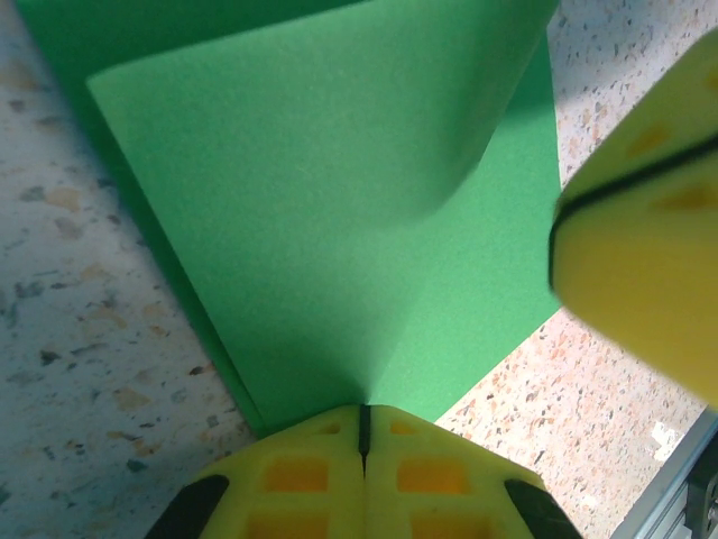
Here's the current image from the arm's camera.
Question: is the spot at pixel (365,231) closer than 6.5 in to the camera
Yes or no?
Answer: yes

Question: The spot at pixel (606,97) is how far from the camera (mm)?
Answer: approx. 121 mm

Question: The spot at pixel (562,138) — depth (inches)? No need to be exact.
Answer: approx. 4 in

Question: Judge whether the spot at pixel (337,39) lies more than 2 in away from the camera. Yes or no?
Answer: yes

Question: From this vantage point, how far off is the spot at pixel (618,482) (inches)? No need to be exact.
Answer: approx. 8 in

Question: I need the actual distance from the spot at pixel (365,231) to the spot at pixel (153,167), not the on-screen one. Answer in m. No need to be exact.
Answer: approx. 0.04 m

